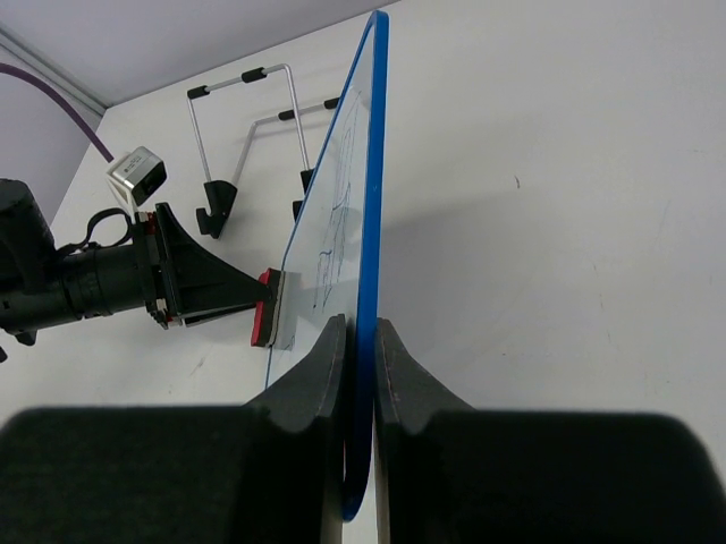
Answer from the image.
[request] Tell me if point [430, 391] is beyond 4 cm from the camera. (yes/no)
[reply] yes
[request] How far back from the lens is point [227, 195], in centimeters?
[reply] 53.4 cm.
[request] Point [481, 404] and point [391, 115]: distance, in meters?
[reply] It's about 0.315 m.
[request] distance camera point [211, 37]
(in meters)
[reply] I'd say 0.702 m.
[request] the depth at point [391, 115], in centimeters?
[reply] Estimated at 47.5 cm.
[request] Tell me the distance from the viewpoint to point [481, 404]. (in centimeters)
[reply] Its depth is about 31.2 cm.
